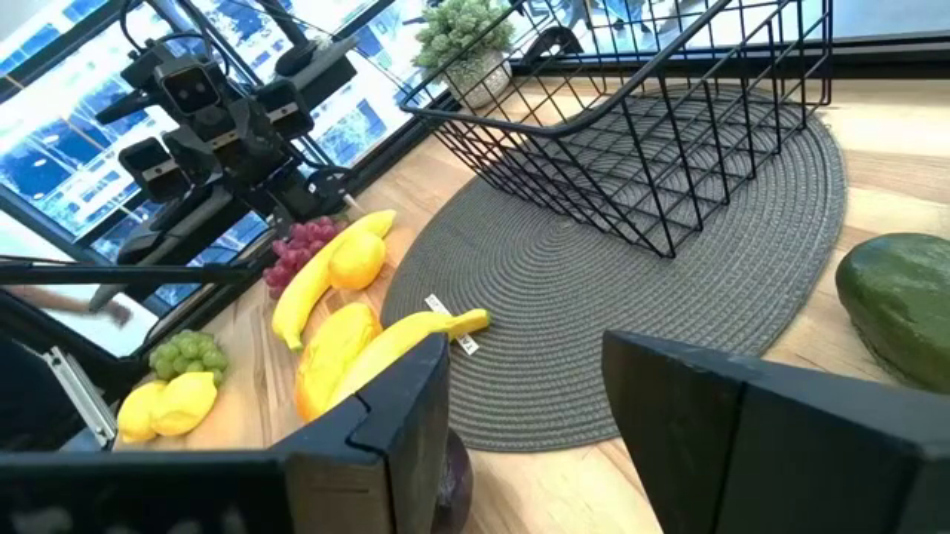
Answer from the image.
Current distance from fingertips to the basket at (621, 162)?
34.1 cm
Along the gripper's forward direction, how far do the fingertips have left to the avocado?
7.2 cm
Tell me the sideways offset of the avocado relative to the end effector.
right: 14.4 cm
